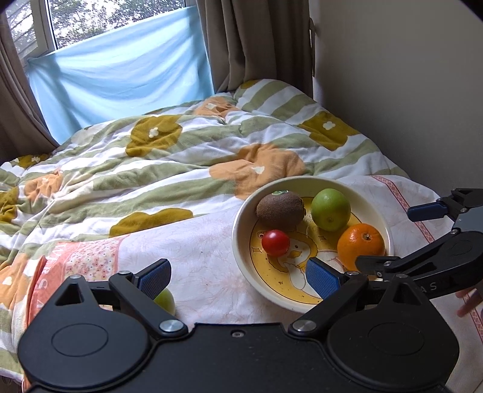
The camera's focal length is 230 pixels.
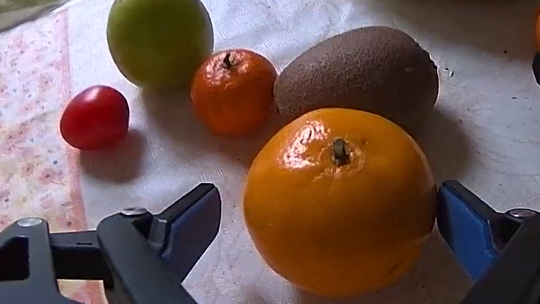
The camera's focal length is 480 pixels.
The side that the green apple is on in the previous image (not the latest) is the right.
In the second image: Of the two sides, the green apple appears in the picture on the left.
